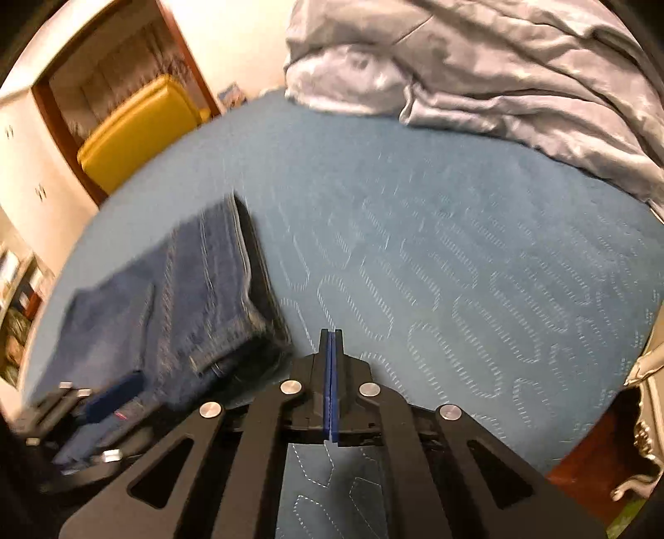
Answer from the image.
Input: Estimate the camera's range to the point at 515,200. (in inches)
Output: 7.0 inches
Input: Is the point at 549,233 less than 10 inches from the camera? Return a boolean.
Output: true
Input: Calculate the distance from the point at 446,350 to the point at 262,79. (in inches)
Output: 84.8 inches
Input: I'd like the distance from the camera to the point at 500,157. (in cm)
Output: 22.3 centimetres
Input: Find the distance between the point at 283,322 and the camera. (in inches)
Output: 6.5 inches
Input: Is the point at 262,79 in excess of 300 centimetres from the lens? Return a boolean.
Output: false
